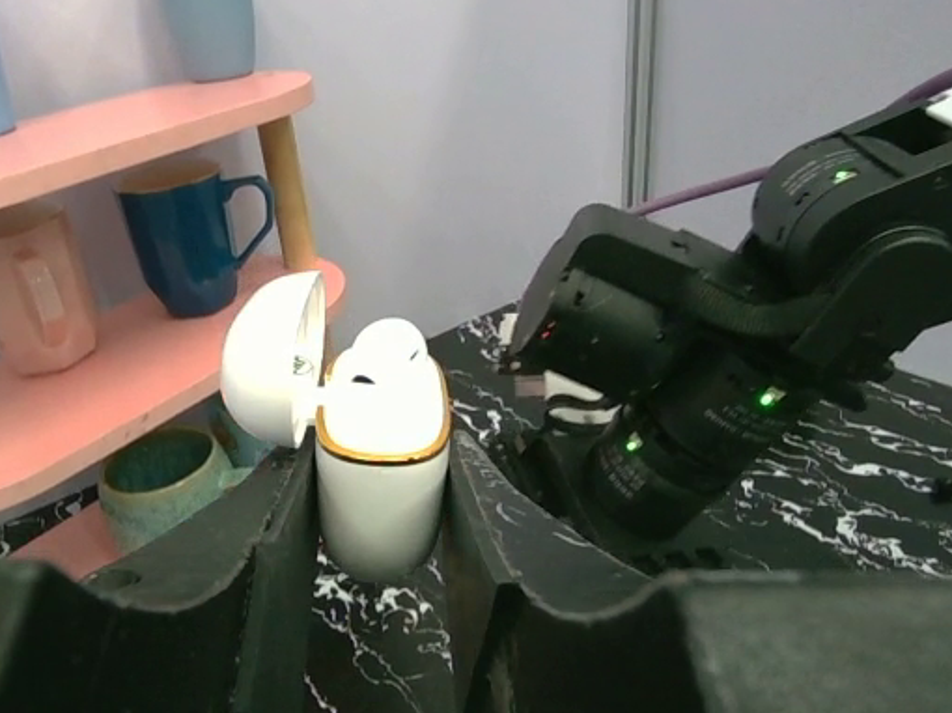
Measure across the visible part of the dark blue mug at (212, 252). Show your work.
Real size ≈ 11.7 cm
Edge pixels: (185, 160), (228, 303)
Size in pixels = √((228 − 185)² + (303 − 160)²) = 149 px
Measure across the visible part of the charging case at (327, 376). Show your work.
Real size ≈ 5.0 cm
Edge pixels: (264, 287), (437, 531)
Size in pixels = √((437 − 264)² + (531 − 287)²) = 299 px
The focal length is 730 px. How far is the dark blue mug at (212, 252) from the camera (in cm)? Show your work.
Depth = focal length × real size / size in pixels = 730 × 11.7 / 149 = 57.3 cm
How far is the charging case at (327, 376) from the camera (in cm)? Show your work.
Depth = focal length × real size / size in pixels = 730 × 5.0 / 299 = 12.2 cm
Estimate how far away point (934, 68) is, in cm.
68.9
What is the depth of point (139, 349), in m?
0.55
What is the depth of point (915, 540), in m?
0.55
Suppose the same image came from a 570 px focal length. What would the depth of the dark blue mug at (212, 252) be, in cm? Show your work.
Depth = focal length × real size / size in pixels = 570 × 11.7 / 149 = 44.8 cm
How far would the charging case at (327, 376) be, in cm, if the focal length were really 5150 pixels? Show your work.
Depth = focal length × real size / size in pixels = 5150 × 5.0 / 299 = 86.1 cm
